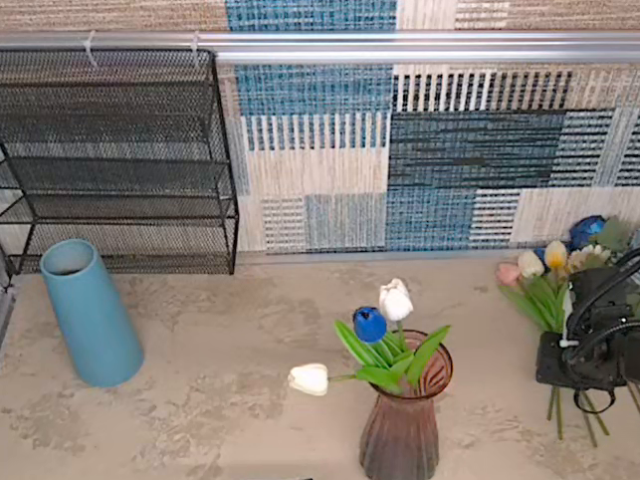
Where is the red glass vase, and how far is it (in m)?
(398, 450), 1.029 m
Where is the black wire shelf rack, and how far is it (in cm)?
(118, 157), 112.7 cm
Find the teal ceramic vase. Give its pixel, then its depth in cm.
(107, 351), 105.0 cm
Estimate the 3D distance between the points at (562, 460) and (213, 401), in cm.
48.3
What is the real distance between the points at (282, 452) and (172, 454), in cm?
14.6
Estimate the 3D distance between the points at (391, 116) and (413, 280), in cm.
26.1
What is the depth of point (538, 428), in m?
1.03
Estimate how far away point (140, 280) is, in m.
1.21
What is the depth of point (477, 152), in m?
1.14
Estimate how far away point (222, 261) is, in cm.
108.3
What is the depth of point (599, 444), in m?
1.02
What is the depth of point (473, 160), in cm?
115.4
